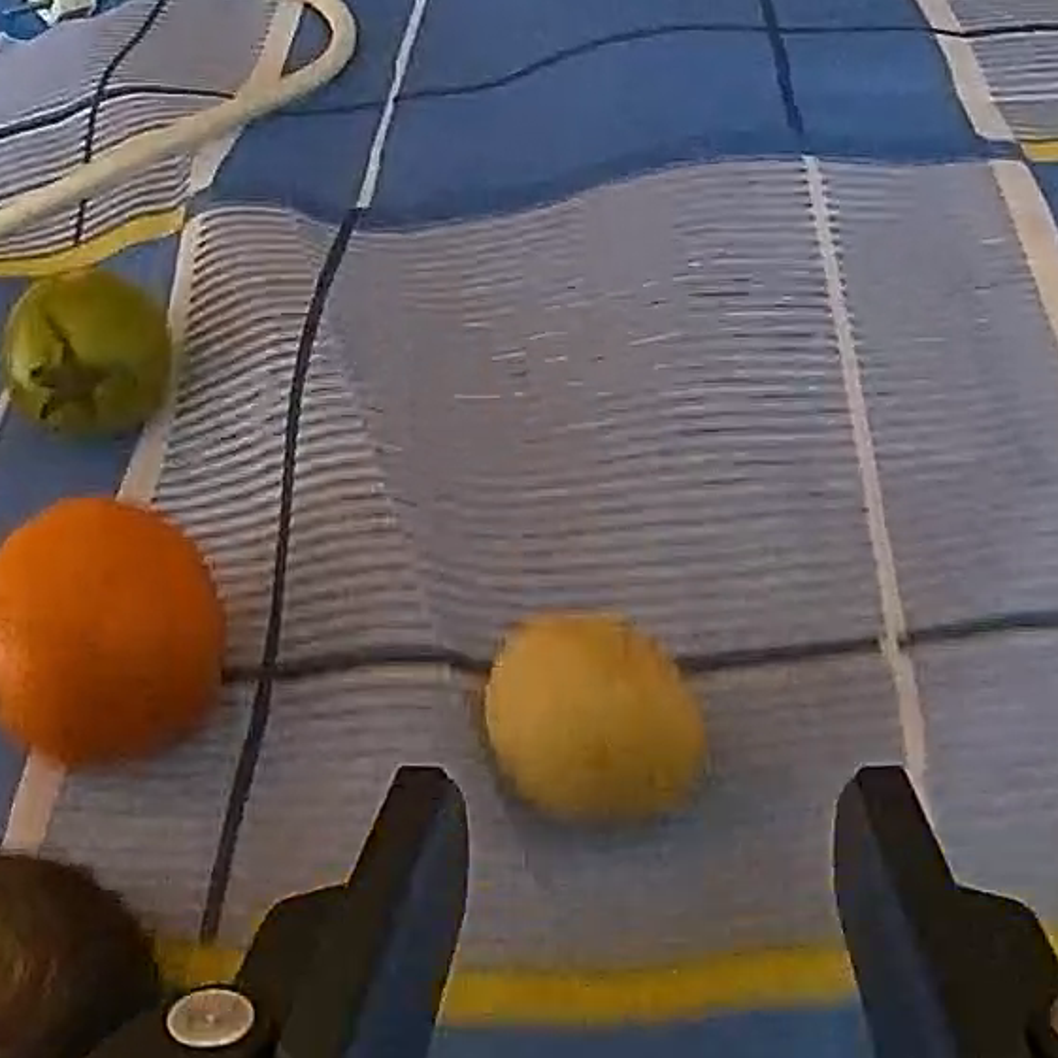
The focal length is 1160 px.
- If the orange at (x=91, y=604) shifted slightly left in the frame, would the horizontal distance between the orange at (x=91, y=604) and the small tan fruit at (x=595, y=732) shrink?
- No
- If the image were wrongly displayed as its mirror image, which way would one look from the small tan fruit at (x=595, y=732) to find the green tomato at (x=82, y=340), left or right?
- Right
